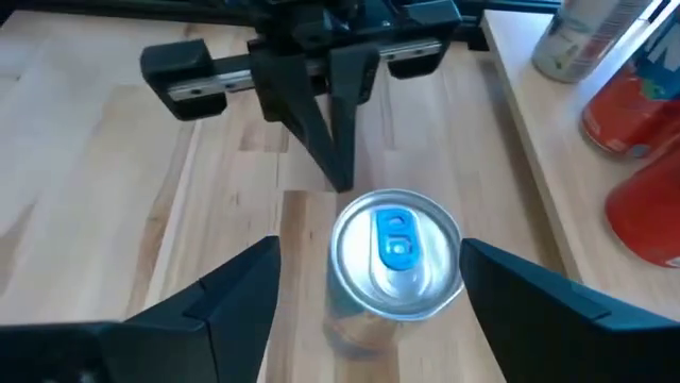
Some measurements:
> does the can seen at (393,276) fall within 26 mm of gripper tips
no
> Horizontally speaking, is the red canned beverage seen at (631,113) right of the tool tip?
yes
> What's the camera depth reading for the red canned beverage seen at (631,113), in mm? Roughly is fine.
The depth is 249 mm.
